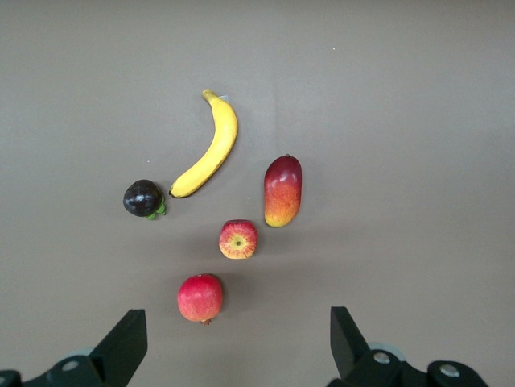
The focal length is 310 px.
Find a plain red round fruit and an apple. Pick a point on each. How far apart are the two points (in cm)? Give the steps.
Plain red round fruit: pixel (199, 296), depth ≈ 51.3 cm
Apple: pixel (238, 235), depth ≈ 50.6 cm
Offset across the image ≈ 12.0 cm
Depth offset = 51.3 − 50.6 = 0.7 cm
Straight-line distance = √(offset across the image² + depth offset²) = √(12.0² + 0.7²) = 12.0 cm
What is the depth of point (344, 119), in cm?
54.3
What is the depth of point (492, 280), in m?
0.577
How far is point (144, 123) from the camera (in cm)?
54.1
